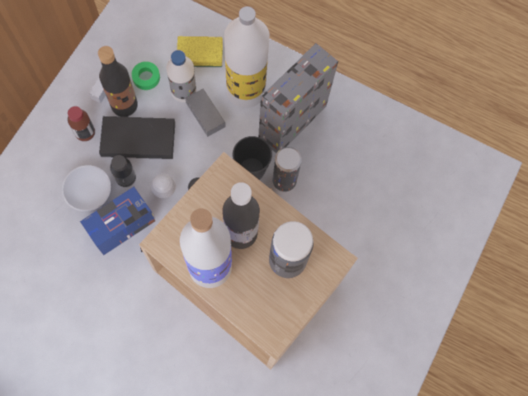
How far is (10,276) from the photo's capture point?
1453mm

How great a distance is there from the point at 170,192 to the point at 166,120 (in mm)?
171

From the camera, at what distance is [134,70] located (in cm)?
158.4

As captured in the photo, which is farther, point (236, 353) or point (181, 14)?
point (181, 14)

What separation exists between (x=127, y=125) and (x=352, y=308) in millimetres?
616

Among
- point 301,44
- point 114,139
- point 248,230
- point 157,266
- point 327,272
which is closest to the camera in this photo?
point 248,230

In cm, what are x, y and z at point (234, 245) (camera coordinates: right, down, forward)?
(-5.1, 8.3, 123.9)

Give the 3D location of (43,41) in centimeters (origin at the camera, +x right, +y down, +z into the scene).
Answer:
(-56.4, -39.9, 181.5)

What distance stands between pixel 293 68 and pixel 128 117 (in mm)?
393

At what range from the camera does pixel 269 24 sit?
2.542 meters

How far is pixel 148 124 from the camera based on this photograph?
60.61 inches

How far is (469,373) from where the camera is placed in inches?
86.22

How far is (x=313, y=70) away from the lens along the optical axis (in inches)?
54.53

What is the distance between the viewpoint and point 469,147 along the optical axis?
61.94 inches

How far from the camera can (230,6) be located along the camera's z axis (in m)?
2.560

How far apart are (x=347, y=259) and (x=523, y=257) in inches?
49.71

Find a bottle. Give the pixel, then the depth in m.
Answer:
(206,249), 1.029 m

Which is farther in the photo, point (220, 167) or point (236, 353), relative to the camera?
point (236, 353)
